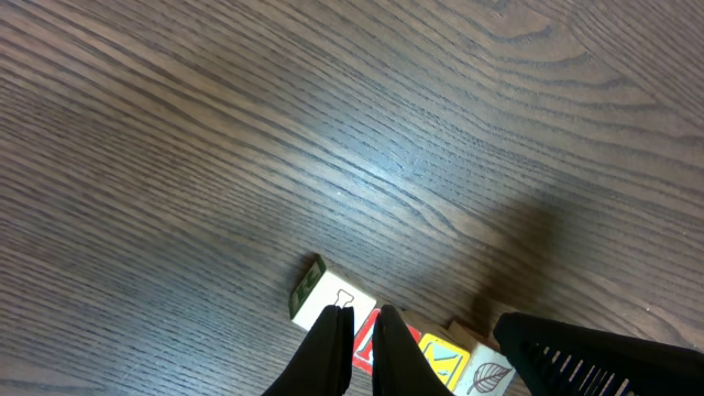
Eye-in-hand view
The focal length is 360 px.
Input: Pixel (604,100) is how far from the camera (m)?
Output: Its depth is about 0.222 m.
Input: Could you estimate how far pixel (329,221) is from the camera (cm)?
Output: Roughly 19.2 cm.
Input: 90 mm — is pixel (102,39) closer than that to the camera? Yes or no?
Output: no
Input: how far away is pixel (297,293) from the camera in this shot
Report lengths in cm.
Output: That's 18.1 cm.
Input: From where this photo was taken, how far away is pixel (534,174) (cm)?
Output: I'd say 21.6 cm.
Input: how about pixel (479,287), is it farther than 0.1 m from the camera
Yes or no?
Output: yes
